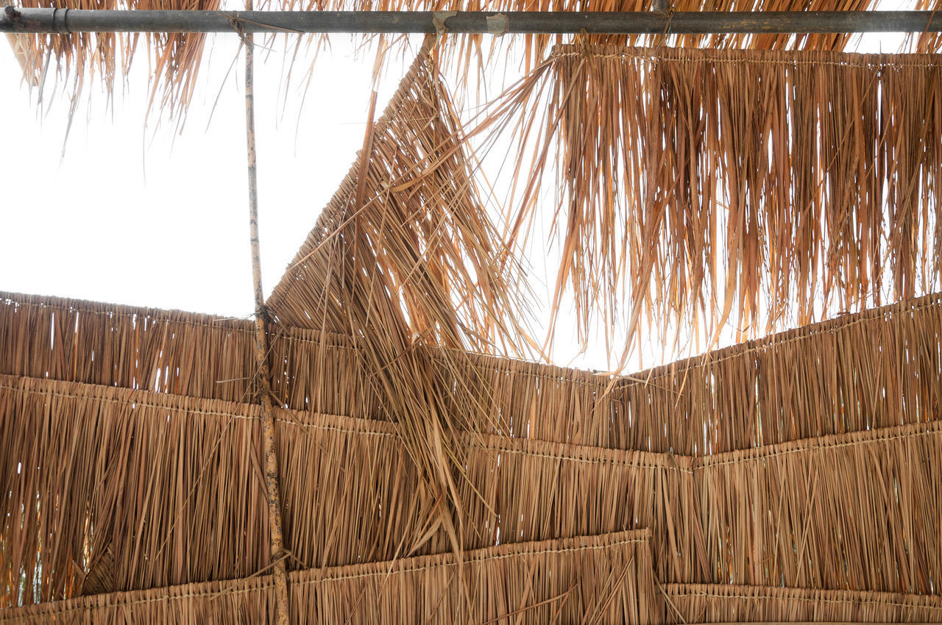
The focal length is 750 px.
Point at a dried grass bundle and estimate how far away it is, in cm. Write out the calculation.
Position in the image: (408, 271)
Edges: (427, 41), (457, 550)
Apparent span = √((457 − 427)² + (550 − 41)²) = 510 px
True span ≈ 125.0 cm
Distance = focal length × true span ÷ apparent span = 750 × 125.0 ÷ 510 = 183.8 cm
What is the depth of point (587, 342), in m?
1.927
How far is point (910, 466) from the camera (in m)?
1.793
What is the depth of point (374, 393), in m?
1.843
